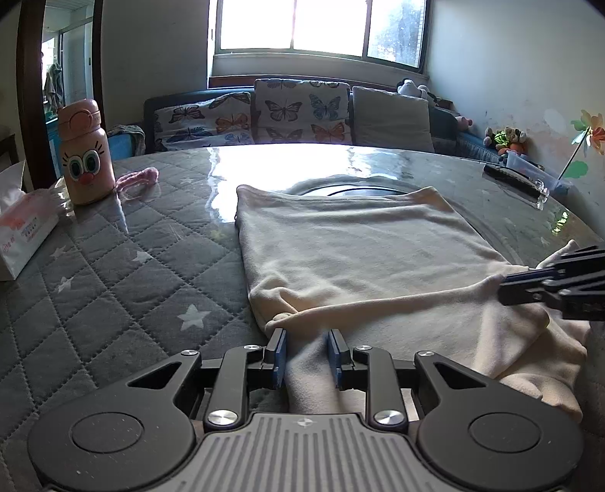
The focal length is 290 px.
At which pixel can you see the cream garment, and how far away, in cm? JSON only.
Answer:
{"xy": [342, 249], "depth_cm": 27.2}

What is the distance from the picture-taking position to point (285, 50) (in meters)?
2.209

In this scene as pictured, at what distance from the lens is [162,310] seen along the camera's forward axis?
0.193 m

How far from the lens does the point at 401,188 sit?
420 mm

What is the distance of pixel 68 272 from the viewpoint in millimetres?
215

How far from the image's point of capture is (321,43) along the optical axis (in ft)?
7.344

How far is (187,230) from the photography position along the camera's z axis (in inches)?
11.21

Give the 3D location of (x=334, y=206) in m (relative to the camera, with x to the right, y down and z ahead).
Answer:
(0.038, -0.048, 0.343)

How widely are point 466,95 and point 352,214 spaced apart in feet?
8.300

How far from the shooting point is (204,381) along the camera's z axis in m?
0.083

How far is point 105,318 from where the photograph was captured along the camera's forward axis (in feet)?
0.586

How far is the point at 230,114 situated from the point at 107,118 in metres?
0.968

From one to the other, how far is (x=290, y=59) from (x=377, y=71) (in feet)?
2.789

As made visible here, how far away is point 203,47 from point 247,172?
5.723 ft

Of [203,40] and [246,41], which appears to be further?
[246,41]

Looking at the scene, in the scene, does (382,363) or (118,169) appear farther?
(118,169)

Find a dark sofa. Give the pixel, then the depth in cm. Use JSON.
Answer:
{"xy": [164, 102], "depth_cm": 153.1}

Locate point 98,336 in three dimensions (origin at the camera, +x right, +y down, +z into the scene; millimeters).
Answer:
(-152, 64, 164)

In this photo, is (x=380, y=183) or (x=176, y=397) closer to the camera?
(x=176, y=397)
